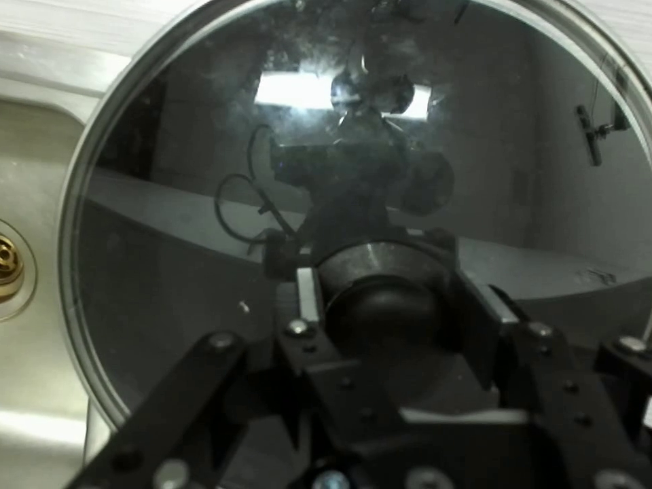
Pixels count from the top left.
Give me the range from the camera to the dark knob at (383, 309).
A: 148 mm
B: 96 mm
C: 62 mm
A: 148 mm
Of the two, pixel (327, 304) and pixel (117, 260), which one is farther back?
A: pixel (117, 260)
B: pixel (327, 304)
A: pixel (117, 260)
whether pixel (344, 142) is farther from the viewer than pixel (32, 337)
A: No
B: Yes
A: No
